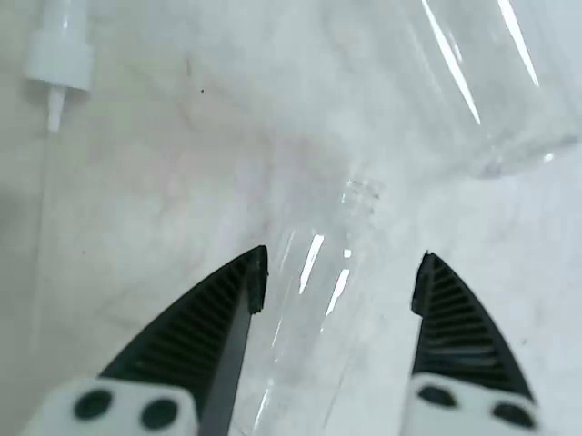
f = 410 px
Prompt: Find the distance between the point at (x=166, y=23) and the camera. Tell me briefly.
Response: Somewhere near 16.2 centimeters.

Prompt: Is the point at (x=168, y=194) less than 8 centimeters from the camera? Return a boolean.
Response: False

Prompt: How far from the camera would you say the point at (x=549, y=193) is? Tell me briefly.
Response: I'd say 17.4 centimeters.

